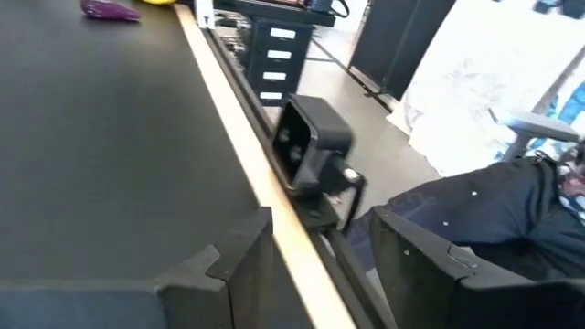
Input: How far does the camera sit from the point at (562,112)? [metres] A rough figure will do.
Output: Somewhere near 1.5m.
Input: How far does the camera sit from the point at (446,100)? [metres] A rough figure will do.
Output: Somewhere near 2.0m.
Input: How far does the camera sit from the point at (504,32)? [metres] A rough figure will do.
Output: Somewhere near 1.6m.
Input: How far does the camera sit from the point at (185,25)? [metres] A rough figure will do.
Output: Somewhere near 0.4m.
